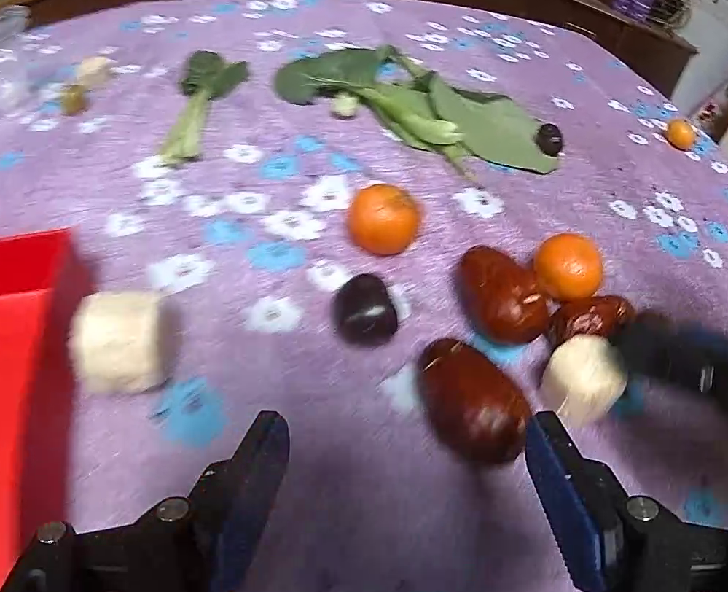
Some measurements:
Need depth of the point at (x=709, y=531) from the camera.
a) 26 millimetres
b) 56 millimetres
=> b
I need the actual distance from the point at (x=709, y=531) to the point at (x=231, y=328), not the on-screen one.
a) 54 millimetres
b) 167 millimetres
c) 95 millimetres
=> b
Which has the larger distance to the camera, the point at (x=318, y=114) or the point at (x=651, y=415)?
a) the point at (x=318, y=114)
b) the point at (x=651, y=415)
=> a
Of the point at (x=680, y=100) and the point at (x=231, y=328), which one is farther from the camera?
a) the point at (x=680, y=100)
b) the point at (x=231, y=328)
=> a
